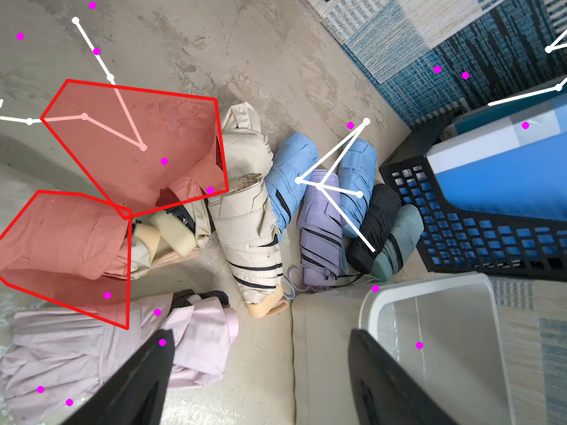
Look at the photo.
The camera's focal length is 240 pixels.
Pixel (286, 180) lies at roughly 31 cm from the camera.
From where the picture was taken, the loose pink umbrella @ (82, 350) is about 17 cm away.
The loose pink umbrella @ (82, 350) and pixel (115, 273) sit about 6 cm from each other.
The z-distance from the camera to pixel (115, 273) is 20 cm.
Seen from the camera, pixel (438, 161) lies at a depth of 46 cm.
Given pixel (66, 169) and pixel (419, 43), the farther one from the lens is pixel (419, 43).
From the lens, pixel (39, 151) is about 20 cm away.
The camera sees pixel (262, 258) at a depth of 25 cm.
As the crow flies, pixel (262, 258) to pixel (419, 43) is 53 cm.
